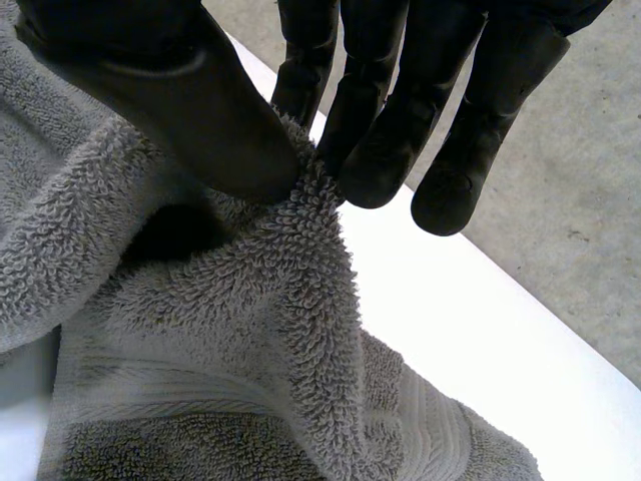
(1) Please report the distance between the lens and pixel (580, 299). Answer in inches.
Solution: 22.3
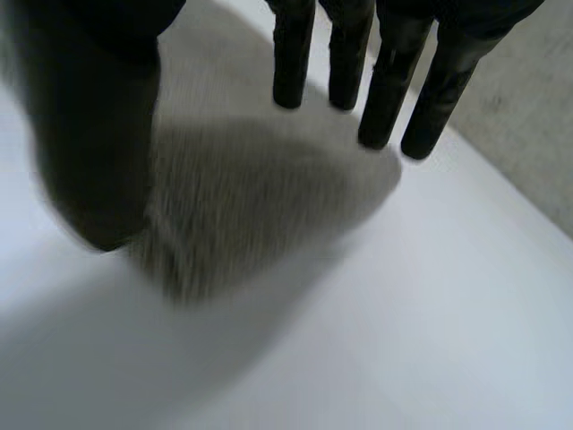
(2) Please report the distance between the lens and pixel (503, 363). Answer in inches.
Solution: 11.8
